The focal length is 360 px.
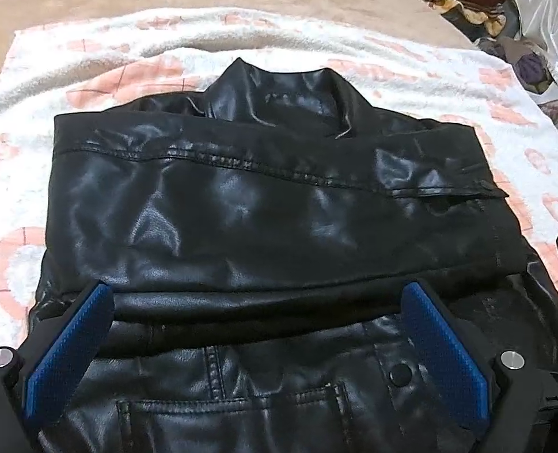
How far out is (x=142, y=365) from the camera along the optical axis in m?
0.192

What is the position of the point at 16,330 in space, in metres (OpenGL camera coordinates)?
(-0.170, -0.075, -0.180)

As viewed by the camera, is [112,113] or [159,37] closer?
[112,113]

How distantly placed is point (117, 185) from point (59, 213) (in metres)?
0.045

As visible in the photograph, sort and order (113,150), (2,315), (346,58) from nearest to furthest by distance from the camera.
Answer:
(2,315)
(113,150)
(346,58)

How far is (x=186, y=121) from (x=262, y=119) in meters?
0.083

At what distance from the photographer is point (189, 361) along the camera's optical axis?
200 millimetres

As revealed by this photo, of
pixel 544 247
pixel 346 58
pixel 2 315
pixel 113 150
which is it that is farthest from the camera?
pixel 346 58

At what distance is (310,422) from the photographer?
0.611ft

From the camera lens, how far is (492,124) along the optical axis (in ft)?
1.644

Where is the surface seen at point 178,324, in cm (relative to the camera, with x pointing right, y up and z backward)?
(-5.7, -5.8, -19.5)

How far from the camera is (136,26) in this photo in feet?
1.360

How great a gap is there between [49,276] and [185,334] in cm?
9.2

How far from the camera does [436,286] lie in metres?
0.249

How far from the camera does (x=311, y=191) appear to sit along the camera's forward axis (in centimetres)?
27.1

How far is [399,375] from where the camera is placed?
0.215m

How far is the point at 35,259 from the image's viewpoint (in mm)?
211

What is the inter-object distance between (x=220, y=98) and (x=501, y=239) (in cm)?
30.0

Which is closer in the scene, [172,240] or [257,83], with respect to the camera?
[172,240]

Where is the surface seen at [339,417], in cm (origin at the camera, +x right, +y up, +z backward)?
(3.8, -11.6, -19.2)

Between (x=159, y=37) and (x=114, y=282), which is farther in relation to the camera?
(x=159, y=37)

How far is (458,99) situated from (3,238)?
0.641 meters

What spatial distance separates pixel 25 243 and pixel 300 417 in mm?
224
